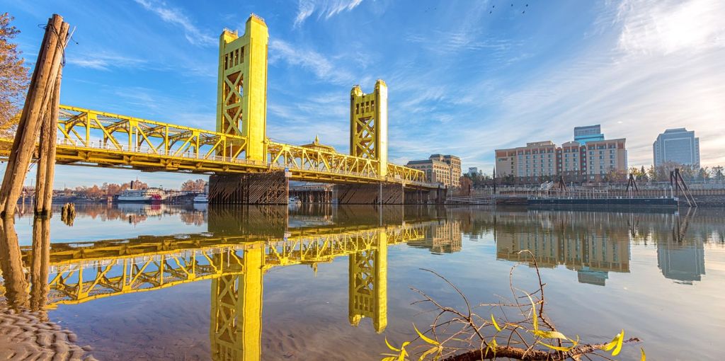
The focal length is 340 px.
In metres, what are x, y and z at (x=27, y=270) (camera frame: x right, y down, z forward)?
(-5.89, 1.57, 6.00)

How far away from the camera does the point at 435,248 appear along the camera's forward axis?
9.70 metres

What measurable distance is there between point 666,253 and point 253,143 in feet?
115

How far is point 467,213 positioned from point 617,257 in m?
26.4

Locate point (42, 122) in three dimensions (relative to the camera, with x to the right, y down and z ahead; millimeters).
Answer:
(-16194, -2923, 17312)

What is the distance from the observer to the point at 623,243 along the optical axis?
10.9 m

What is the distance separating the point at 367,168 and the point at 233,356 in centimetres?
5452

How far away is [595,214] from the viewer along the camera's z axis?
31531 mm

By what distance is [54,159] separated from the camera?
17531 millimetres

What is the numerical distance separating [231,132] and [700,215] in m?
48.9

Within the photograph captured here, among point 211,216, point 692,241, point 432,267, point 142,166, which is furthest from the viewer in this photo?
point 142,166

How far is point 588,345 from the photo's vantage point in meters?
1.63

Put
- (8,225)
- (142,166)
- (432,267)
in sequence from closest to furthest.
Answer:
(432,267) < (8,225) < (142,166)

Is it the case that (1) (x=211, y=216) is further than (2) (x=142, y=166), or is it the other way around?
(2) (x=142, y=166)

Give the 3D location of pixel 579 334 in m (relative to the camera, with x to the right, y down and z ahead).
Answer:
(2.26, 1.60, 3.56)

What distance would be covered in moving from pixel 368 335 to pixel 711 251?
1102cm

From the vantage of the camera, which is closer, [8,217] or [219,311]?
[219,311]

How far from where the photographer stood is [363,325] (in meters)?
3.73

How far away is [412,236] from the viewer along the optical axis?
42.0 feet

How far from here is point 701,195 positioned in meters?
62.2

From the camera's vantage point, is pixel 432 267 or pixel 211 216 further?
pixel 211 216

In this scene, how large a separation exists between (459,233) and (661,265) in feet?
23.1

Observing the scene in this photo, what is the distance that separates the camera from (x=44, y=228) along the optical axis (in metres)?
13.2
